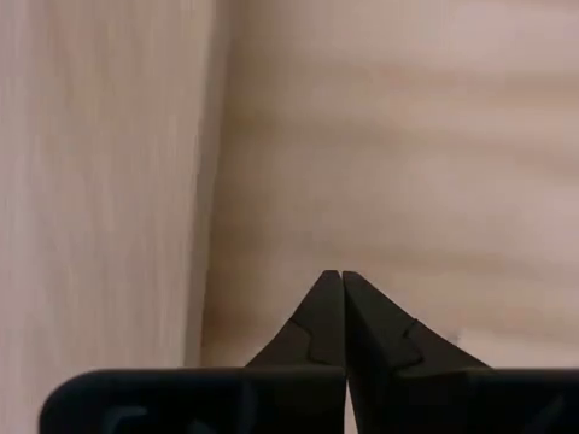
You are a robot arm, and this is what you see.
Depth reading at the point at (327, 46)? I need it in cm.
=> 13.4 centimetres
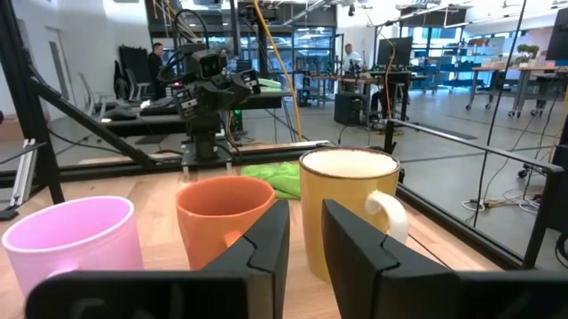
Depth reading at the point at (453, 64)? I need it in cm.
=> 499.3 centimetres
